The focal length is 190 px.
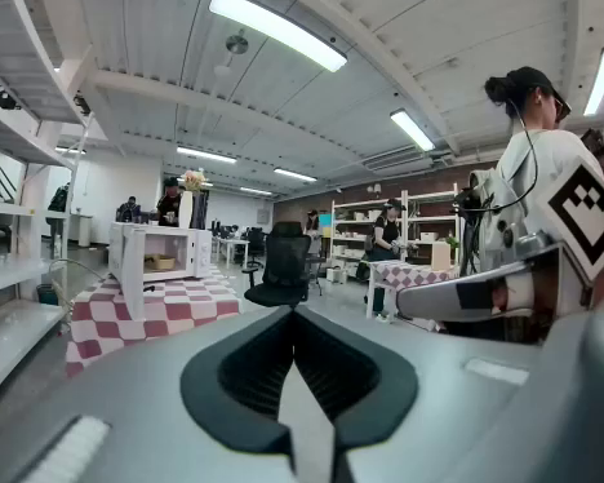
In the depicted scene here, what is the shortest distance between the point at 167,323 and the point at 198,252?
0.397m

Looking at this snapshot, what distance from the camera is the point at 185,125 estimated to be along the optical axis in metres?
2.861

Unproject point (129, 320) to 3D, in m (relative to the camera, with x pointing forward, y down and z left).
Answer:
(0.517, 0.292, 0.576)

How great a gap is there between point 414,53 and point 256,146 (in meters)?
3.323

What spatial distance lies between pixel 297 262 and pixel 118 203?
4304 mm

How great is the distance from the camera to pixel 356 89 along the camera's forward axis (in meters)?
2.005

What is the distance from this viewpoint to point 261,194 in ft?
17.034

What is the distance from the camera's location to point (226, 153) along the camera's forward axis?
4.096 metres

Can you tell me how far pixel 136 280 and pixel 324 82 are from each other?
8.689ft

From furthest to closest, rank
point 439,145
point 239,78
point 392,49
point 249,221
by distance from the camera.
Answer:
point 249,221 > point 439,145 > point 239,78 > point 392,49

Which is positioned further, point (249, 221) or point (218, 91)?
point (249, 221)

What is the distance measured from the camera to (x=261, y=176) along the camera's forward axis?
4.755 m

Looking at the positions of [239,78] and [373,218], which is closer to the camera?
[239,78]

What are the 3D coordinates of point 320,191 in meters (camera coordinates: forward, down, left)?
(5.076, -1.327, -0.507)

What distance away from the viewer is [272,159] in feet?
14.592

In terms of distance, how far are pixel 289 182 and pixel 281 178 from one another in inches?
9.50

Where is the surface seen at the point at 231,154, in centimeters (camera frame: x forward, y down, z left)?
(416.3, -205.3, 168.3)

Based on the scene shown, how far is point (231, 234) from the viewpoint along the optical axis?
5.018m

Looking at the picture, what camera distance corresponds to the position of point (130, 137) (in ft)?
9.628

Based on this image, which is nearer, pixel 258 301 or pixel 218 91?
pixel 258 301

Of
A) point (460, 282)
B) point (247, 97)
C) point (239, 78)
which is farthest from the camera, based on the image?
point (247, 97)

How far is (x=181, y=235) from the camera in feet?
2.756

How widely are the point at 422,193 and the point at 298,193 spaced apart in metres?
3.071
